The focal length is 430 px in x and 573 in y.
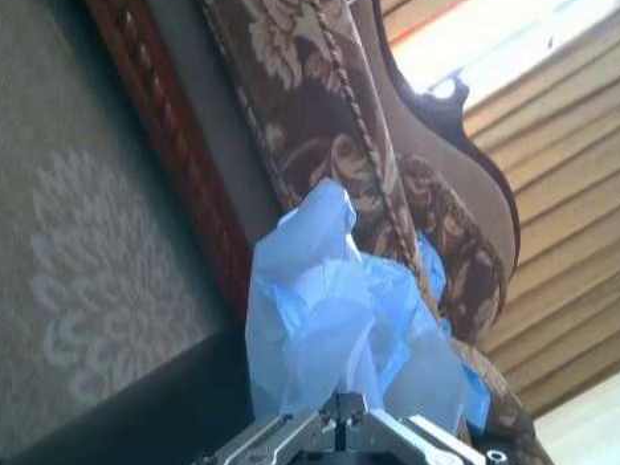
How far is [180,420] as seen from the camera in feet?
0.906

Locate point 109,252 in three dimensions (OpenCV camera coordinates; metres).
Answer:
(-0.309, 0.023, 0.667)

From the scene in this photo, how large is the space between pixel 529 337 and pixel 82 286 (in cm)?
278.7

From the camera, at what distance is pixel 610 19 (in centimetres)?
224.4

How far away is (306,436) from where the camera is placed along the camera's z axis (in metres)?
0.152

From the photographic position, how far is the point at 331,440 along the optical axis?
0.159 meters

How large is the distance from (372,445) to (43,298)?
1.563 ft

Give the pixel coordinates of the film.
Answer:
[329,321]

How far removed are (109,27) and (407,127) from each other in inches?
49.53

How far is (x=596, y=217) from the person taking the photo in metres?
2.552

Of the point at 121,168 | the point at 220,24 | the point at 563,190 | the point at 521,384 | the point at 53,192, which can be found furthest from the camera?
the point at 521,384

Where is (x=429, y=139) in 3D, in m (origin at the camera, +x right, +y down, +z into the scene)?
(0.496, -0.286, 1.791)

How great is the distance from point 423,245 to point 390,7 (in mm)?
1095

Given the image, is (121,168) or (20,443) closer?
(20,443)

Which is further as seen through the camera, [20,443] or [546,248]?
[546,248]

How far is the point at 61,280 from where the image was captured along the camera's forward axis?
0.537 meters

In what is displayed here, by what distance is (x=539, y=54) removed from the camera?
2.236m

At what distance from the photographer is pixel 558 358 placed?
9.174ft
